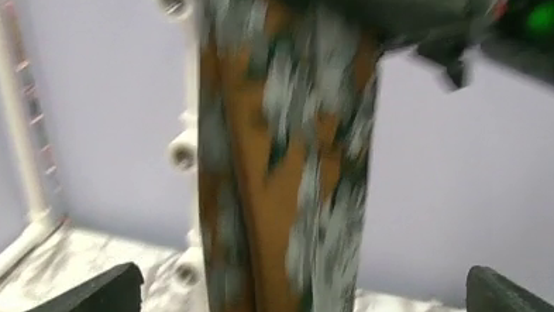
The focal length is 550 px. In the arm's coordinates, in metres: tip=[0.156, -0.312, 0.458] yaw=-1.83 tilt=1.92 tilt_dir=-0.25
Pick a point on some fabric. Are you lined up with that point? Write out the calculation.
Fabric: at (286, 75)
Where the gripper would land if it went straight down: (302, 278)
Error right in the picture ≈ -0.005 m
Error up in the picture ≈ -0.004 m
Picture right, in the arm's axes = (cos(yaw), sin(yaw)) = (cos(-1.83), sin(-1.83)) = (-0.256, -0.967)
Picture up, in the arm's axes = (-sin(yaw), cos(yaw)) = (0.967, -0.256)
Move = error right × picture right + error up × picture up = -0.005 × (-0.256, -0.967) + (-0.004) × (0.967, -0.256) = (-0.003, 0.006) m
Goal = tip + move = (0.156, -0.312) + (-0.003, 0.006) = (0.153, -0.306) m
Length of the move = √((-0.003)² + 0.006²) = 0.007 m
Lined up (within 0.02 m)? 0.007 < 0.02, so yes
